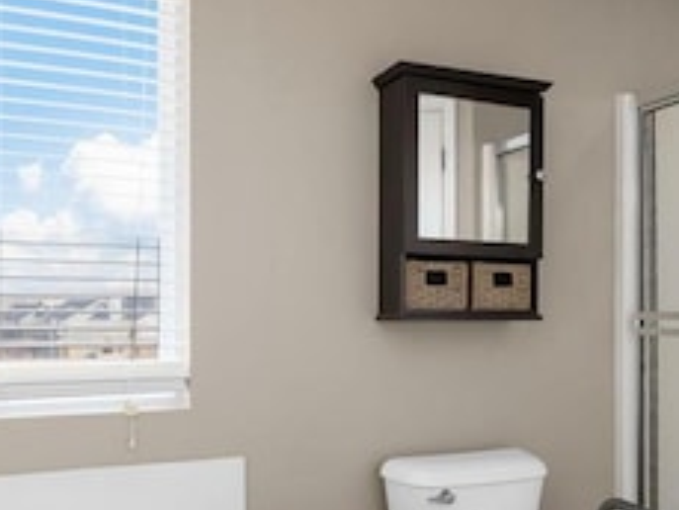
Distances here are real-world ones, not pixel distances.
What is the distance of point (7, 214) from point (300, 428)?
3.14 feet

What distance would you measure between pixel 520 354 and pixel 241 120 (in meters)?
1.15

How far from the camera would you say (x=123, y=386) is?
198 cm

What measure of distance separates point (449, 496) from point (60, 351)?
3.64 ft

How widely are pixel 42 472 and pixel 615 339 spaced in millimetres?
1868

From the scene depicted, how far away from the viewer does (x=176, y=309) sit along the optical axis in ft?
6.74

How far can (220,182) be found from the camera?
2.09m

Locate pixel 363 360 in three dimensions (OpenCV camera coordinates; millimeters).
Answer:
(70, 317, 2228)

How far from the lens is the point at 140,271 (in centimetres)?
204

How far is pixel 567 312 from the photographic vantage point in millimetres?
2551

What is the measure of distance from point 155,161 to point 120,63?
268 millimetres

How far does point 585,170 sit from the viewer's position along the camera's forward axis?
8.57 feet

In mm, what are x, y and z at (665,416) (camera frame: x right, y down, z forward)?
(1096, 550, 2521)

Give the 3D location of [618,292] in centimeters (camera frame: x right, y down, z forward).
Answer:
(96, 14, 262)

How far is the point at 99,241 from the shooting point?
200 cm

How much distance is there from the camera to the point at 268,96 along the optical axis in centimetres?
216

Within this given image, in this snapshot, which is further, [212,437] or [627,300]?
[627,300]

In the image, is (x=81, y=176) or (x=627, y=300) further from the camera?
(x=627, y=300)

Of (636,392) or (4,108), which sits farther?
(636,392)

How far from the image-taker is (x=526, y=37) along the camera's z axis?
2557mm

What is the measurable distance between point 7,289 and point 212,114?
27.5 inches
